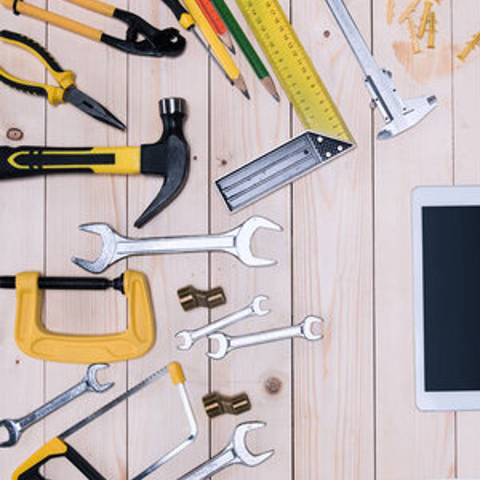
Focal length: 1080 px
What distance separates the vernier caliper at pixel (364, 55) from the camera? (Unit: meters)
Approx. 1.165 meters

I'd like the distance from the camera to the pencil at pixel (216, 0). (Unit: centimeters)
Approx. 115.8 centimeters

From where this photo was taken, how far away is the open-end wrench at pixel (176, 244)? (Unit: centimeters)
Approx. 115.2 centimeters

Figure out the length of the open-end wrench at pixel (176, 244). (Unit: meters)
Approx. 0.222 meters

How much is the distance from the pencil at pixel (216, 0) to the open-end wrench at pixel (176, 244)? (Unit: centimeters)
Approx. 26.3 centimeters

